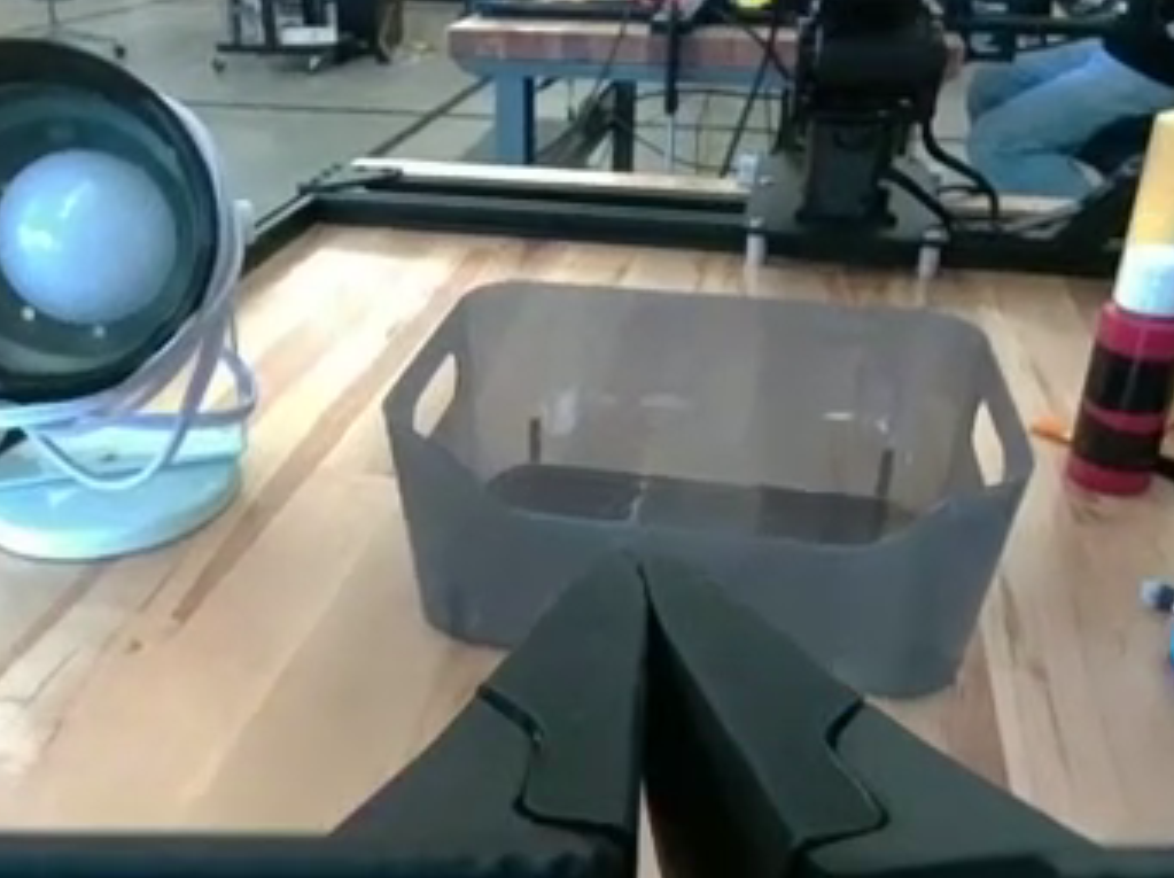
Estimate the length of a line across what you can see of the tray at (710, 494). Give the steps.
Real size ≈ 18.5 cm
Edges: (389, 446), (1012, 515)
Apparent size = √((1012 − 389)² + (515 − 446)²) = 627 px
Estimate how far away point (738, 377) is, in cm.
45.1
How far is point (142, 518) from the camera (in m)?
0.424
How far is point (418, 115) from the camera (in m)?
3.736
